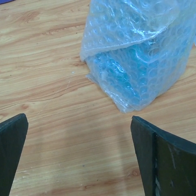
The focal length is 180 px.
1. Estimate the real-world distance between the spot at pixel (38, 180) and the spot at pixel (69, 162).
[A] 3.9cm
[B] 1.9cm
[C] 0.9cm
[A] 3.9cm
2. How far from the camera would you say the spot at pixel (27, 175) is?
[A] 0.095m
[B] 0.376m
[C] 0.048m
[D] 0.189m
[D] 0.189m
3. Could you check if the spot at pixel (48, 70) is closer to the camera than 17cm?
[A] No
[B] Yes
[A] No
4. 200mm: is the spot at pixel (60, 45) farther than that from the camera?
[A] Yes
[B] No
[A] Yes
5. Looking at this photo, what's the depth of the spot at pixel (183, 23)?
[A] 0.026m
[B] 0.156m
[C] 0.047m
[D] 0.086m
[B] 0.156m
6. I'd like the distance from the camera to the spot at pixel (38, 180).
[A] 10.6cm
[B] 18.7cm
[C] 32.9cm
[B] 18.7cm
